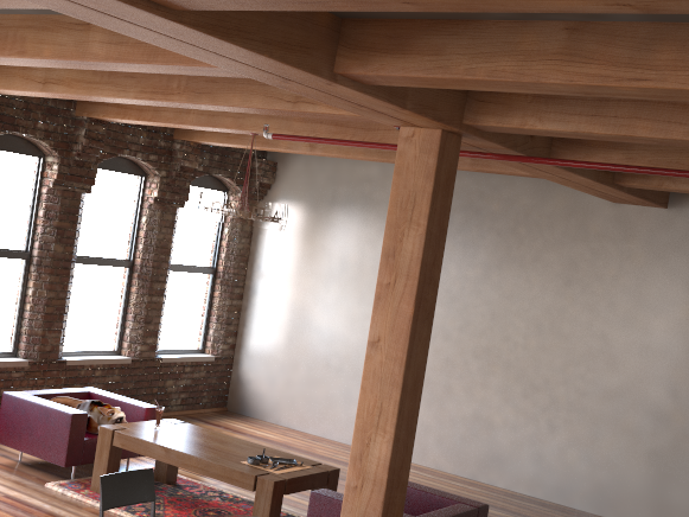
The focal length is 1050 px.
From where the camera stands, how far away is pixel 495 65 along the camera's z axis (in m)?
4.67

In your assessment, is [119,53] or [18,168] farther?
[18,168]

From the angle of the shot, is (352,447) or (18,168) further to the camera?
(18,168)

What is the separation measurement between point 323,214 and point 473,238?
1.96 metres

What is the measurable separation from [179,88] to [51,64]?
1299mm

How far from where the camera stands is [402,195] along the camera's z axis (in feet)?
21.5

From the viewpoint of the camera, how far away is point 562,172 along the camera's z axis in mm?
8133

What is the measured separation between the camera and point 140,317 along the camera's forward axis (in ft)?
37.6

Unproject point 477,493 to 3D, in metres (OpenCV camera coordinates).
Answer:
(1.33, 2.36, 10.59)

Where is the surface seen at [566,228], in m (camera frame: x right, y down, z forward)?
(2.26, -0.31, 10.86)

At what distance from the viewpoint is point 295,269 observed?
12564 millimetres

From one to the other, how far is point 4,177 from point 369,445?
16.7ft

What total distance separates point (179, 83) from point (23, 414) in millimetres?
3203

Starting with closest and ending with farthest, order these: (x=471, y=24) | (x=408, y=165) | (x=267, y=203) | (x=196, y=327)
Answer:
(x=471, y=24) → (x=408, y=165) → (x=267, y=203) → (x=196, y=327)

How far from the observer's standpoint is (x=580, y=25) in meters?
4.48

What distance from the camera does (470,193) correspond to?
11.4 metres

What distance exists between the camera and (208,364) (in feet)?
41.2

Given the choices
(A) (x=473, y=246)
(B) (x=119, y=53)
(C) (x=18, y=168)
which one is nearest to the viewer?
(B) (x=119, y=53)

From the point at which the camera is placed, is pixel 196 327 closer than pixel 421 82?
No

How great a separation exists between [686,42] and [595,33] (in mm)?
371

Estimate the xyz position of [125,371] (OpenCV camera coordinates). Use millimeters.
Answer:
(-2389, 1232, 11326)

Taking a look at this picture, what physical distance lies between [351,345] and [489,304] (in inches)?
69.3

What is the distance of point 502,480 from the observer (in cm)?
1105
